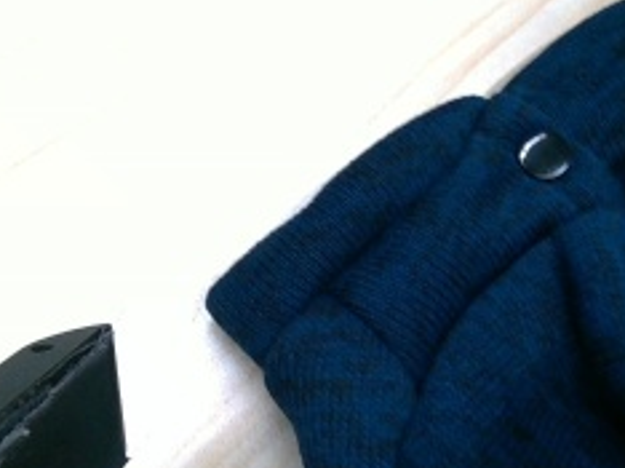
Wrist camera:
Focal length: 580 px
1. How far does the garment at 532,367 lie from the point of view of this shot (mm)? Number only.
117
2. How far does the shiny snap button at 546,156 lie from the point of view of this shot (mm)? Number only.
138
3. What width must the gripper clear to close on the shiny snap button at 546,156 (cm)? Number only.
1.2
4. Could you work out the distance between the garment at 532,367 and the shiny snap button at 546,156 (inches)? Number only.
2.1
